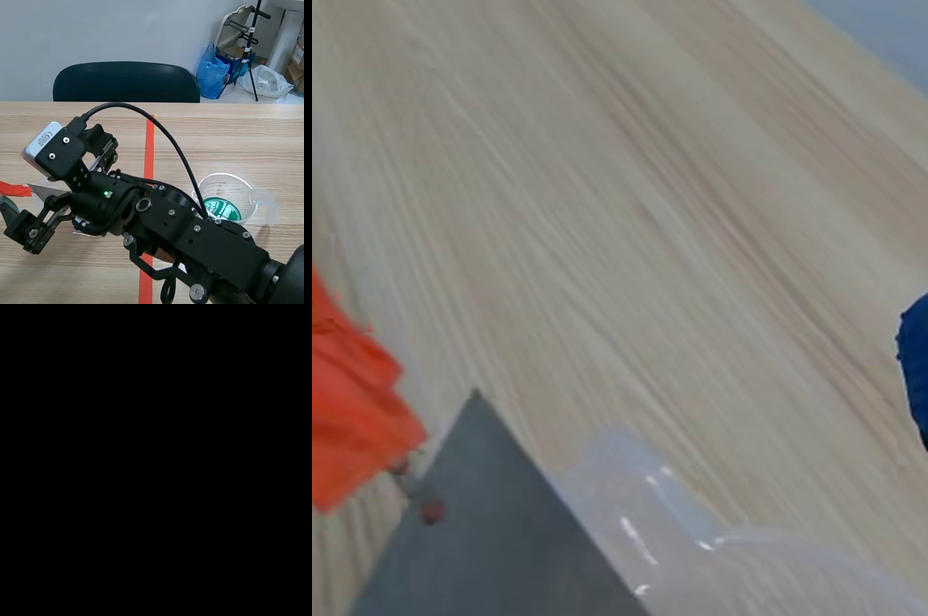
**Question:** Let me check the distance from pixel [819, 398] to pixel [325, 155].
A) 45.4 cm
B) 24.5 cm
C) 84.1 cm
D) 155.9 cm
**Answer:** B)

**Question:** Let me check the distance from pixel [823, 85] to pixel [668, 92].
A) 11.3 cm
B) 6.4 cm
C) 3.6 cm
D) 20.0 cm
**Answer:** A)

**Question:** Let me check the distance from pixel [813, 304] to pixel [823, 63].
A) 25.0 cm
B) 12.9 cm
**Answer:** A)

**Question:** Order pixel [685, 338] and pixel [823, 85] by distance to the camera: which is closest?
A) pixel [823, 85]
B) pixel [685, 338]
**Answer:** B)

**Question:** Who's farther from the camera here, pixel [819, 398] or pixel [668, 92]?
A) pixel [668, 92]
B) pixel [819, 398]
**Answer:** A)

**Question:** For this image, determine the depth of pixel [813, 304].
A) 20.9 cm
B) 35.8 cm
**Answer:** B)

